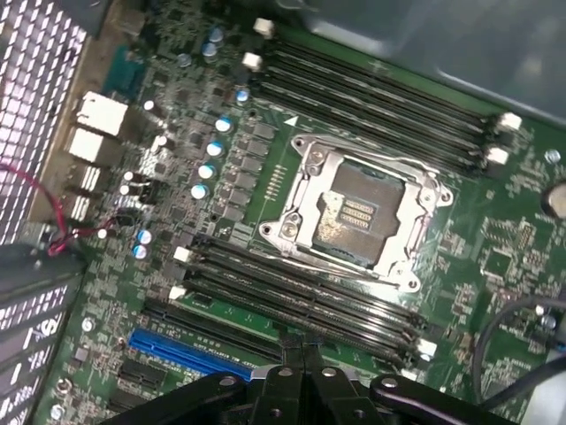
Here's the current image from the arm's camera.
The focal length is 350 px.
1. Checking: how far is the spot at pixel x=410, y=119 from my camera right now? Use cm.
approx. 20.7 centimetres
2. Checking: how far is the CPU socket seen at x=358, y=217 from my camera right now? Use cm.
approx. 20.7 centimetres
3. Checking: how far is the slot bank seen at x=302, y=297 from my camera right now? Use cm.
approx. 20.8 centimetres
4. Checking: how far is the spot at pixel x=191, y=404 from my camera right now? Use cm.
approx. 8.7 centimetres
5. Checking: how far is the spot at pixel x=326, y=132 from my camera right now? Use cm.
approx. 20.9 centimetres
